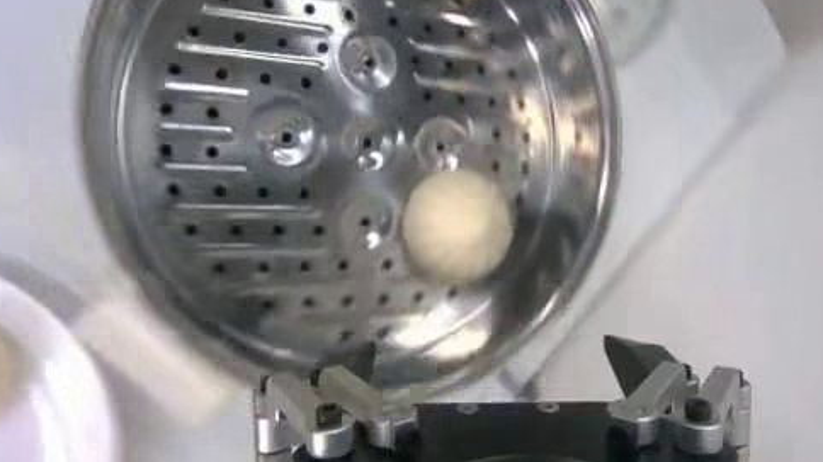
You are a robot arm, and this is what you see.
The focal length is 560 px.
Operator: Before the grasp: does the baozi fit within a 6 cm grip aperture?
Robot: no
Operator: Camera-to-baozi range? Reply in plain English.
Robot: The baozi has a depth from the camera of 35.8 cm.
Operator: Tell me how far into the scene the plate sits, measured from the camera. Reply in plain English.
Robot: Relative to the camera, the plate sits at a depth of 40.9 cm.
